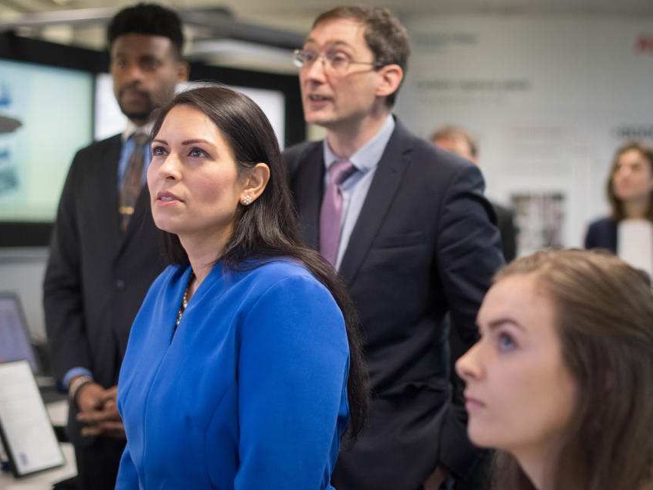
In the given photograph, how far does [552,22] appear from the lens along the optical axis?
5465 millimetres

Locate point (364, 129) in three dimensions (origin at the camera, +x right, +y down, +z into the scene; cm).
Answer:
(10, -29, 184)

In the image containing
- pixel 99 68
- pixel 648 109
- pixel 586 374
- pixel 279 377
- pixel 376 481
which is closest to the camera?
pixel 586 374

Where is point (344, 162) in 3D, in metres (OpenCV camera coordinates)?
(0.05, -0.21, 1.83)

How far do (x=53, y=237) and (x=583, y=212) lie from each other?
4392 millimetres

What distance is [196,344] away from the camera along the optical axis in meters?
1.14

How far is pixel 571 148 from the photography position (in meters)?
5.48

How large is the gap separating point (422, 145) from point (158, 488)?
1051 mm

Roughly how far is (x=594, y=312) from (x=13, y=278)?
270 centimetres

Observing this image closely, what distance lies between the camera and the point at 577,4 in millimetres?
5273

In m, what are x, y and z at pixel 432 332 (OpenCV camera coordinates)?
(0.25, 0.21, 1.70)

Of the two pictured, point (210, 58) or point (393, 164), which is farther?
point (210, 58)

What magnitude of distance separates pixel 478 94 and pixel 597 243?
6.27 ft

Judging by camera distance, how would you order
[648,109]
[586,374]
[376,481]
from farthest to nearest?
[648,109], [376,481], [586,374]

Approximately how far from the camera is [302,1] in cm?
535

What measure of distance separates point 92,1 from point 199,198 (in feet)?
15.2

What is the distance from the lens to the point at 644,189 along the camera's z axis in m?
3.94

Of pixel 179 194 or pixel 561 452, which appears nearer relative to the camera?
pixel 561 452

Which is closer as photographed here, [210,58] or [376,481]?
[376,481]

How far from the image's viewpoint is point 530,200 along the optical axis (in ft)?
18.1

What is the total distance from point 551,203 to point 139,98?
4121mm

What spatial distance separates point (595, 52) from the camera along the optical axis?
5.44 meters

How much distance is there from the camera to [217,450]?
1086mm
